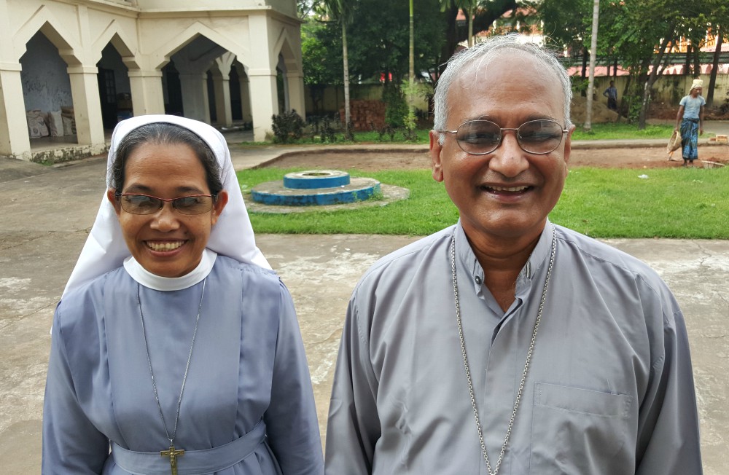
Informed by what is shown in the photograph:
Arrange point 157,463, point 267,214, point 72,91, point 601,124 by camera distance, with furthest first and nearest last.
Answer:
point 601,124 > point 72,91 > point 267,214 > point 157,463

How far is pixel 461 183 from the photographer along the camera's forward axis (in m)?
1.47

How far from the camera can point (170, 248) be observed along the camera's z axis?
1803 mm

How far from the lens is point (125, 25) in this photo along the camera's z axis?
18.7m

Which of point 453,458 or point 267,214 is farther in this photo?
point 267,214

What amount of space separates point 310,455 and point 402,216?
250 inches

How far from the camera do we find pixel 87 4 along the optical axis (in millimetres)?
16641

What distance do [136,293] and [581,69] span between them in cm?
3404

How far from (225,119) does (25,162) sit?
1398cm

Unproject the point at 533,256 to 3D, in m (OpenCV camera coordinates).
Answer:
(0.40, 0.05, 1.46)

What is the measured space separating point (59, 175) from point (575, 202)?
1082cm

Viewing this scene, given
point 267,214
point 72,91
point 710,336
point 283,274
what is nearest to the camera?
point 710,336

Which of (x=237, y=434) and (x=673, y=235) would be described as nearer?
(x=237, y=434)

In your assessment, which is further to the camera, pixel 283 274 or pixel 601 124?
pixel 601 124

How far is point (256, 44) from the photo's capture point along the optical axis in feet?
63.3

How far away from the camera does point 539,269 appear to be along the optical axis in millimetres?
1471

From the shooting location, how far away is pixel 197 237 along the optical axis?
5.99ft

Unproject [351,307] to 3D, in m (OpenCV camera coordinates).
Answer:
(-0.04, 0.18, 1.62)

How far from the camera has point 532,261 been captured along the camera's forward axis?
1.46m

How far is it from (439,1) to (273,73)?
23.1 feet

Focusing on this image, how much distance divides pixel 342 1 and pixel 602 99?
43.0ft

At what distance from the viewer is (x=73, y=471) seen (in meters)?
1.79

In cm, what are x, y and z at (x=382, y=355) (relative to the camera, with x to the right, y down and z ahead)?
(4, 29, 153)
